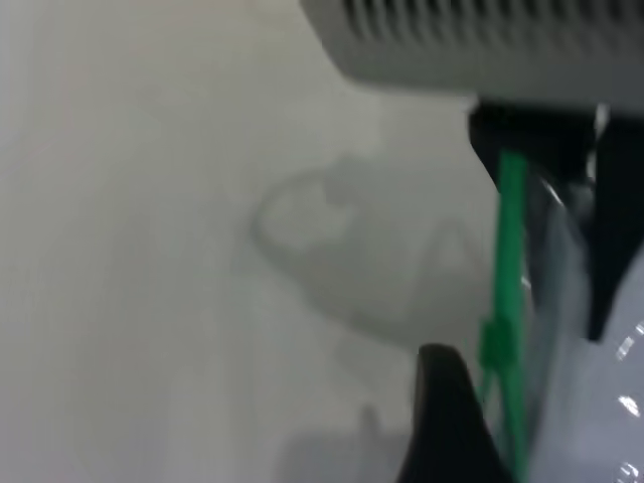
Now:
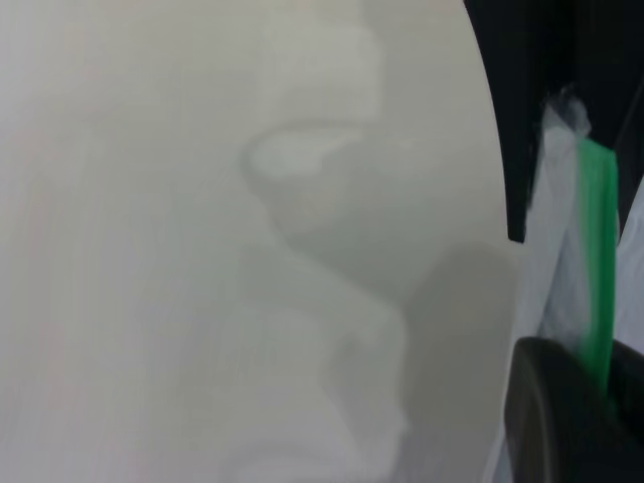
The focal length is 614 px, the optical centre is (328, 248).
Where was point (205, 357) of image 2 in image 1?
[155, 368]
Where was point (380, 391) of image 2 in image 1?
[340, 395]
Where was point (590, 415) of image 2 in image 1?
on the gripper
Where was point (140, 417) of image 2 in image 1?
[88, 434]
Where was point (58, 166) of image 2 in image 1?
out of view
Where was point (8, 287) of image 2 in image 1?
out of view
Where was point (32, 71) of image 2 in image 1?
out of view
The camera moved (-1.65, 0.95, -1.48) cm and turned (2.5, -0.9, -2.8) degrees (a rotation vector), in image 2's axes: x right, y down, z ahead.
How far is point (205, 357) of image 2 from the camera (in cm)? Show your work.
Match in image 1: (155, 368)
Lens distortion: small
Corrected for the turn = (155, 368) rotated by (-2.5, 0.9, 2.8) degrees = (157, 387)
Parallax in x = 157 - 205 = -48 px
Pixels from centre = 157 - 328 = -171 px
Depth = (focal length * move right - pixels from centre * move ahead) / parallax = (614 * (-1.65) - (-171) * (-1.48)) / (-48) = (-1013.1 - 253.08) / (-48) = -1266.18 / (-48) = 26.4 cm
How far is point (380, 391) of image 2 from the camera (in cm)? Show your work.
Match in image 1: (340, 395)
Lens distortion: small
Corrected for the turn = (340, 395) rotated by (-2.5, 0.9, 2.8) degrees = (342, 424)
Parallax in x = 342 - 380 = -38 px
Pixels from centre = 342 - 328 = 14 px
Depth = (focal length * move right - pixels from centre * move ahead) / parallax = (614 * (-1.65) - 14 * (-1.48)) / (-38) = (-1013.1 - (-20.72)) / (-38) = -992.38 / (-38) = 26.1 cm
